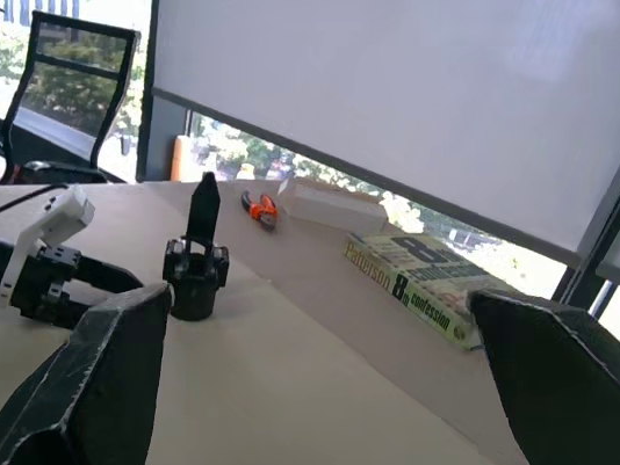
### How far is the point at 429,310 from me, looking through this camera (inches)? Just the number.
22

### From where the camera stands, is the point at 310,373 or the point at 391,307 closer?
point at 310,373

### What depth does the camera see the point at 165,200 at (inches)? Just the number.
28

